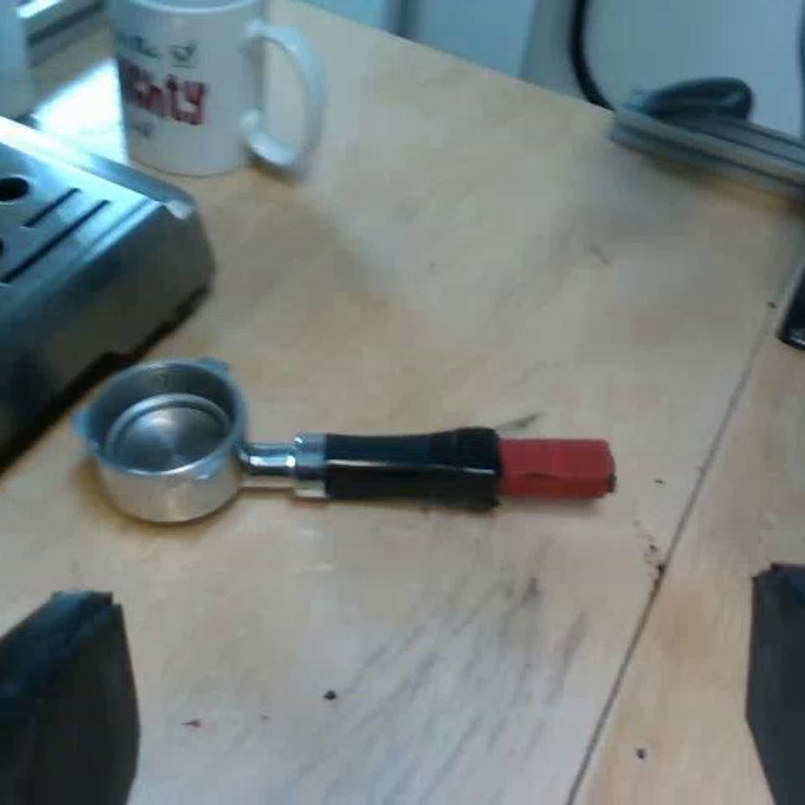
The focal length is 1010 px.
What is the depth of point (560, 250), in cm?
55.6
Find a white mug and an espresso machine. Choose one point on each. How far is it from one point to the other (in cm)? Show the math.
White mug: pixel (188, 54), depth ~ 51.0 cm
Espresso machine: pixel (31, 260), depth ~ 40.9 cm
Offset in the image plane ~ 12.6 cm
Depth offset = 51.0 - 40.9 = 10.1 cm
Total distance = sqrt(offset in the image plane**2 + depth offset**2) = sqrt(12.6**2 + 10.1**2) = 16.1 cm
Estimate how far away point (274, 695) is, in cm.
35.6
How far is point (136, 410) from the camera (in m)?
0.405
